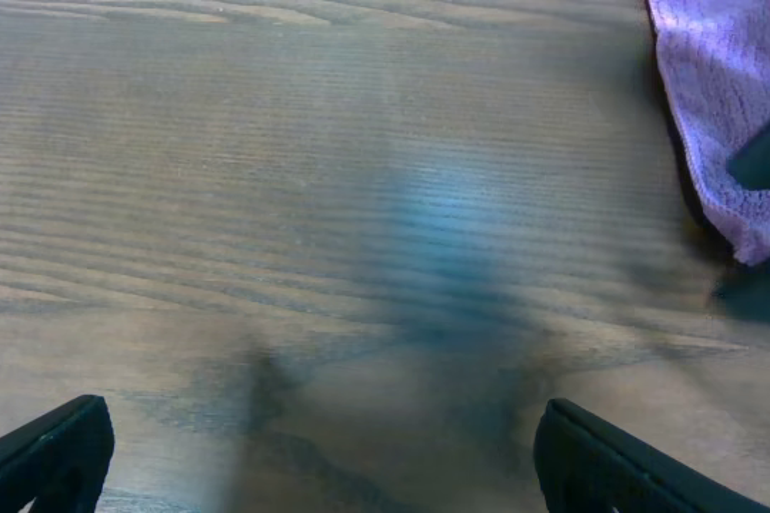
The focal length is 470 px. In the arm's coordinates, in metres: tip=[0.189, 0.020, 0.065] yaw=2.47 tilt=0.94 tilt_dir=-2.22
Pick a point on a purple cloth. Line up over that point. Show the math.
Purple cloth: at (712, 30)
Going straight down, the gripper lands at: (322, 454)
Error right in the picture ≈ 0.208 m
Error up in the picture ≈ 0.208 m
Picture right, in the arm's axes = (cos(yaw), sin(yaw)) = (cos(2.47), sin(2.47)) = (-0.783, 0.622)
Picture up, in the arm's axes = (-sin(yaw), cos(yaw)) = (-0.622, -0.783)
Move = error right × picture right + error up × picture up = 0.208 × (-0.783, 0.622) + 0.208 × (-0.622, -0.783) = (-0.292, -0.033) m
Goal = tip + move = (0.189, 0.020) + (-0.292, -0.033) = (-0.103, -0.013) m
Distance to move = √((-0.292)² + (-0.033)²) = 0.294 m
Already lined up (within 0.02 m)? 0.294 ≥ 0.02, so no
